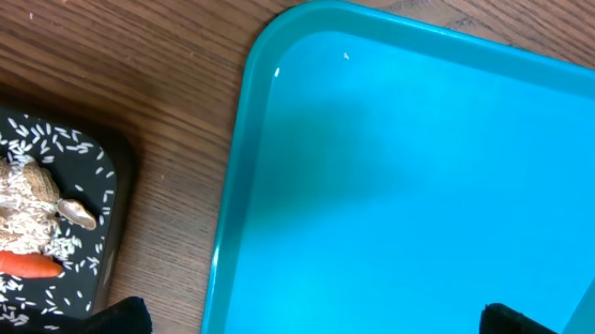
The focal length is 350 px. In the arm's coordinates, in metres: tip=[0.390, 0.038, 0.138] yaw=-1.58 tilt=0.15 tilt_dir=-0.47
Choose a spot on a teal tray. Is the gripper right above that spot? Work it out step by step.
Teal tray: pixel (422, 161)
Spot straight below the gripper: (300, 176)
Gap right in the image ≈ 0.081 m
Gap up in the image ≈ 0.011 m
Image right, in the arm's axes = (cos(yaw), sin(yaw)) = (cos(-1.58), sin(-1.58)) = (-0.009, -1.000)
Image up, in the arm's axes = (-sin(yaw), cos(yaw)) = (1.000, -0.009)
Move = gap right × image right + gap up × image up = 0.081 × (-0.009, -1.000) + 0.011 × (1.000, -0.009) = (0.010, -0.081) m
Target = tip + move = (0.390, 0.038) + (0.010, -0.081) = (0.400, -0.043) m
Length of the move = √(0.010² + (-0.081)²) = 0.082 m
Lined up (within 0.02 m)? 0.082 ≥ 0.02, so no
